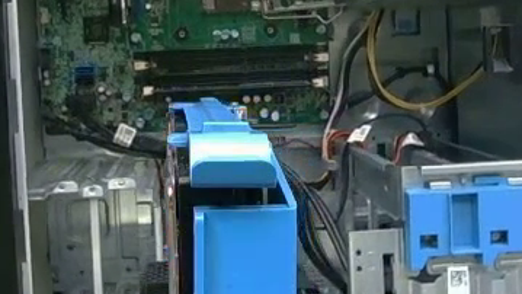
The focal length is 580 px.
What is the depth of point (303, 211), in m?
0.412
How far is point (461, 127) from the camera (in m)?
0.480
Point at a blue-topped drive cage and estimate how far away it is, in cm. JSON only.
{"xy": [236, 205], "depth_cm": 11.2}
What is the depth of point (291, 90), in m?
0.488
